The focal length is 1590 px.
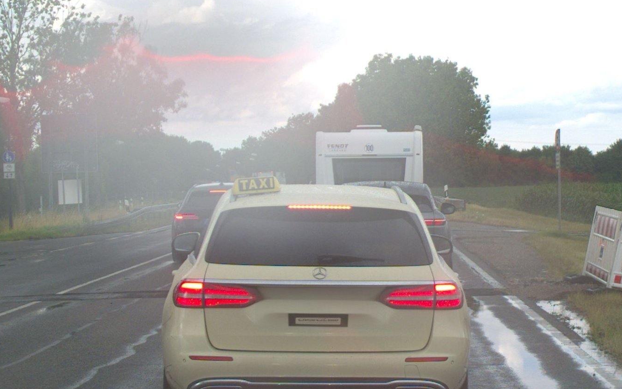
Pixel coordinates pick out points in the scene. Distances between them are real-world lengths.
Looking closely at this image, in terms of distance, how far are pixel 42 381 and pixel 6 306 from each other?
830 centimetres

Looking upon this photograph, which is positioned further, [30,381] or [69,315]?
[69,315]

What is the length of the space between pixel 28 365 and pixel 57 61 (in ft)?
204

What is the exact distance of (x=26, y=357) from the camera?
543 inches

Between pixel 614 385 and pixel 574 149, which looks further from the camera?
pixel 574 149

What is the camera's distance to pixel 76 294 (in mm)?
22047

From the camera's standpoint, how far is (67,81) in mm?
75965

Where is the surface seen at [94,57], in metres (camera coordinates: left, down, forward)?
(9.70, -6.10, 71.58)

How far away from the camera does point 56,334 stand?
1608cm

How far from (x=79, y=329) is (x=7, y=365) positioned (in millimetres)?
3086

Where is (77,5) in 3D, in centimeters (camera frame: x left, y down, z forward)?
(1039, -837, 7130)

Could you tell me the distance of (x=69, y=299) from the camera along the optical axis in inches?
814

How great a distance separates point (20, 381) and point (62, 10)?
200ft

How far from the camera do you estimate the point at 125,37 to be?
73872 millimetres

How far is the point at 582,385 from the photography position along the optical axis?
1163 cm

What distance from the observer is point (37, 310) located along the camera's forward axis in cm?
1902

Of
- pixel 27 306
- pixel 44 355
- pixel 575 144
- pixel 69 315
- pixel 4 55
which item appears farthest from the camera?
pixel 4 55

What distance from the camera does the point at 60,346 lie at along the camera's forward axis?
1472 centimetres

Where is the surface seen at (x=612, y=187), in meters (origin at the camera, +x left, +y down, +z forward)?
(-14.04, -0.33, 73.78)

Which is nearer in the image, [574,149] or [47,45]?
[574,149]

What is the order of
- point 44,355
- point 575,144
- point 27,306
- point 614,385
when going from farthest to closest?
point 575,144 > point 27,306 > point 44,355 > point 614,385

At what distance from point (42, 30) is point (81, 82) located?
291cm

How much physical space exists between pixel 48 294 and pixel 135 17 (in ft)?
172
